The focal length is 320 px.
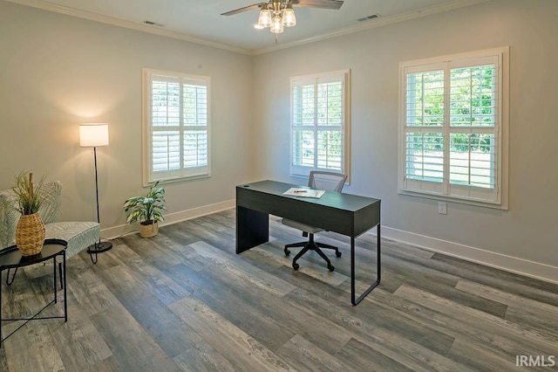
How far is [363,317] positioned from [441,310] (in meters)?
0.67

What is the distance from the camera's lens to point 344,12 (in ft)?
12.2

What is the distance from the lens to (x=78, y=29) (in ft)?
12.4

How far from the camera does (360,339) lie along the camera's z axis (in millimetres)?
2258

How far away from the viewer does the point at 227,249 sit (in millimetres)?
3893

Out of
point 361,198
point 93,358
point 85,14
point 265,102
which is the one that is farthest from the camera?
point 265,102

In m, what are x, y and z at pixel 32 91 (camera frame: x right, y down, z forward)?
(-2.68, -1.03, 3.51)

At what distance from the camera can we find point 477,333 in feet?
7.61

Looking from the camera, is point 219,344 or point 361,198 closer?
point 219,344

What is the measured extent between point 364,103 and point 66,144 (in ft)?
12.2

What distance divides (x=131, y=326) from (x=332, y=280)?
1767 mm

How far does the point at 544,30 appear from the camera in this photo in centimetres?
297

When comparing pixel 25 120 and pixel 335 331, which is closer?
pixel 335 331

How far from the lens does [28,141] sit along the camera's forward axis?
11.5 ft

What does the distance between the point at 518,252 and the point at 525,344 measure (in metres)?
1.36

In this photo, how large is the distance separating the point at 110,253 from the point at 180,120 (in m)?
2.11

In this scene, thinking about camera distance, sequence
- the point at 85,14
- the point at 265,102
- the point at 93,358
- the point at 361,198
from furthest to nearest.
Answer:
the point at 265,102 > the point at 85,14 > the point at 361,198 > the point at 93,358

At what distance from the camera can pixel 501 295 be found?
2822 millimetres

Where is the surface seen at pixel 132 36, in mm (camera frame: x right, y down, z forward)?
(-1913, -1959, 4223)

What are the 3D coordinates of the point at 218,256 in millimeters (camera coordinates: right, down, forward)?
(-693, 803, 3688)

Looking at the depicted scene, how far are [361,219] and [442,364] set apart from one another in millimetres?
1130

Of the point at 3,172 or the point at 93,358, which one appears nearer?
the point at 93,358

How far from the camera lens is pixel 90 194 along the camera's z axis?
159 inches
